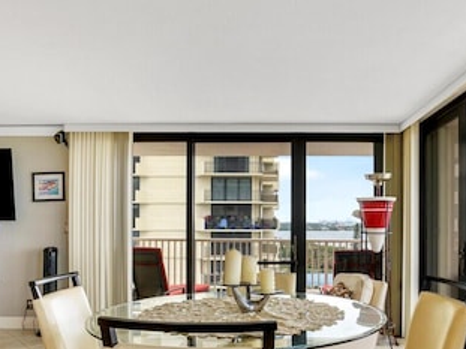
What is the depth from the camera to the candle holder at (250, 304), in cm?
223.4
